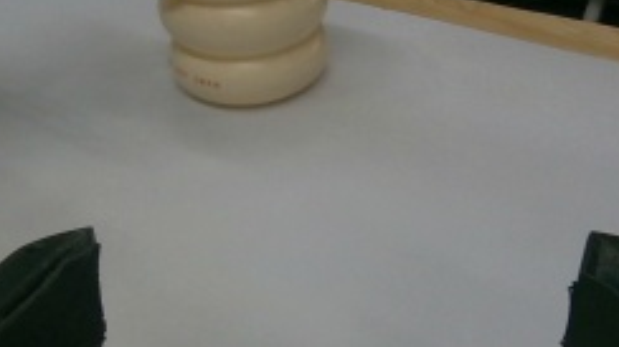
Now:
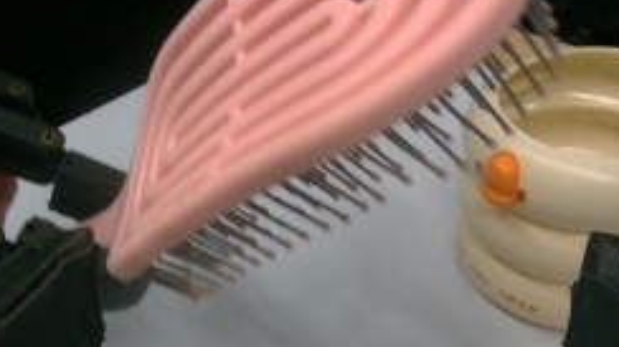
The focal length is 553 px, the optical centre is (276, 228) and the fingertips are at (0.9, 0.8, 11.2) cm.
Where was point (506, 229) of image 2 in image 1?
[184, 18]
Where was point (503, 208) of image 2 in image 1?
out of view
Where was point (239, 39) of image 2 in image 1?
out of view
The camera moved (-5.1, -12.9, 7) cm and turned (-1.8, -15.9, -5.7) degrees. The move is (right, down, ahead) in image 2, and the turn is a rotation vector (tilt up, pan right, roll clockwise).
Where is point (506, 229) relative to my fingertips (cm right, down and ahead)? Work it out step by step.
In image 1: (184, 18)
Lens distortion: small
Without the rotation = (184, 18) rotated by (1.8, 15.9, 5.7) degrees = (361, -2)
Parallax in y = -2 - 229 = -231 px
Pixels from centre = -2 - 228 = -230 px
Depth = (focal length * move down - pixels from centre * move ahead) / parallax = (553 * (-12.9) - (-230) * 7) / (-231) = (-7133.7 - (-1610)) / (-231) = -5523.7 / (-231) = 23.9 cm
Right of the camera = (x - centre x) * depth / focal length = (506 - 276) * 23.9 / 553 = 9.9 cm
Down from the camera = (y - centre y) * depth / focal length = (229 - 228) * 23.9 / 553 = 0.0 cm
Offset = (right, down, depth) - fingertips = (9.9, 0.0, 23.9) - (0.9, 0.8, 11.2) = (9.0, -0.8, 12.7) cm
Between the fingers? no
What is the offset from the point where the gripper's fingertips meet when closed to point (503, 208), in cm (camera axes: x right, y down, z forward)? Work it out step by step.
In image 1: out of view, so can't triangulate
Estimated depth ~ 22.5 cm
Right of the camera = (x - centre x) * depth / focal length = (503 - 276) * 22.5 / 553 = 9.2 cm
Down from the camera = (y - centre y) * depth / focal length = (208 - 228) * 22.5 / 553 = -0.8 cm
Offset = (right, down, depth) - fingertips = (9.2, -0.8, 22.5) - (0.9, 0.8, 11.2) = (8.3, -1.6, 11.3) cm
Between the fingers? no
